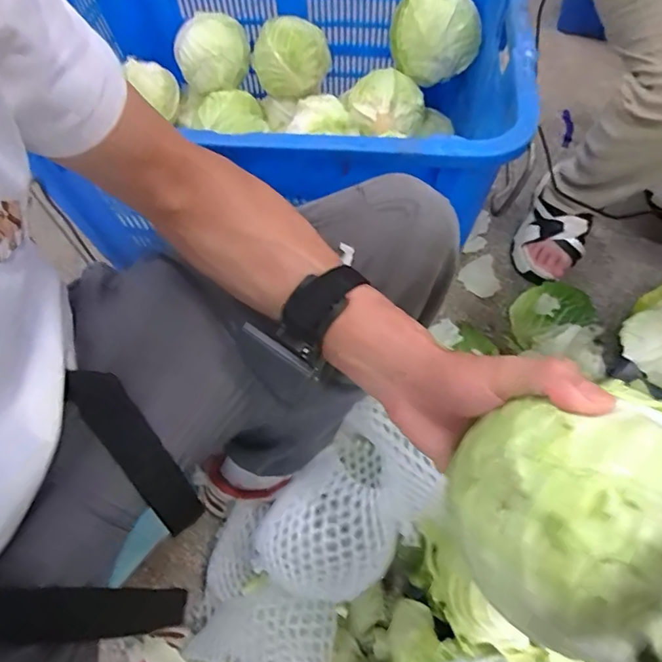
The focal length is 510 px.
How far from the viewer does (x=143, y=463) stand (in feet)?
1.238

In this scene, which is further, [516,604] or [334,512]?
[334,512]

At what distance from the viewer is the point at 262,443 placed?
0.576m

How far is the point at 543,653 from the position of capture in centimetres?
46.2

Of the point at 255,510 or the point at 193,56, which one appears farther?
the point at 193,56

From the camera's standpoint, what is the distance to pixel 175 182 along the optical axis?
34.8 cm

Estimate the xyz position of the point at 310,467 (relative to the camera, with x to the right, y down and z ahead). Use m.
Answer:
(-0.022, 0.142, 0.528)

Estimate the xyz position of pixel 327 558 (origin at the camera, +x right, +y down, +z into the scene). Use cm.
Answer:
(-0.4, 22.4, 49.6)

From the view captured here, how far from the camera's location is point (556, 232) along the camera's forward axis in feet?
2.679

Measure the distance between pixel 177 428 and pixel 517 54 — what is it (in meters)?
0.574

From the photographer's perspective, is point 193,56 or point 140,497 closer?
point 140,497

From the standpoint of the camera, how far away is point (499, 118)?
74.8cm

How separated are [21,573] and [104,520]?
0.056 m

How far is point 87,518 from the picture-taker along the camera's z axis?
0.358 m

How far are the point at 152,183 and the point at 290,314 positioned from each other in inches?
5.13

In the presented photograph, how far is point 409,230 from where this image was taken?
0.385 meters

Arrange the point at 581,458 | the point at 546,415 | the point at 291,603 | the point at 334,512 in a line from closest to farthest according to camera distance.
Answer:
1. the point at 581,458
2. the point at 546,415
3. the point at 334,512
4. the point at 291,603

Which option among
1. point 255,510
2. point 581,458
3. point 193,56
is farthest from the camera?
point 193,56

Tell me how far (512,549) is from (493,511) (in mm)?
18

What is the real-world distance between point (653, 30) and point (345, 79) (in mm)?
576

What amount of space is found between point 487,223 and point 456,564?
0.637m

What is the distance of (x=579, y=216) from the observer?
0.813 m

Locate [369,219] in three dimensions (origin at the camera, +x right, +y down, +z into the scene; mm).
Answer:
(31, -88, 401)
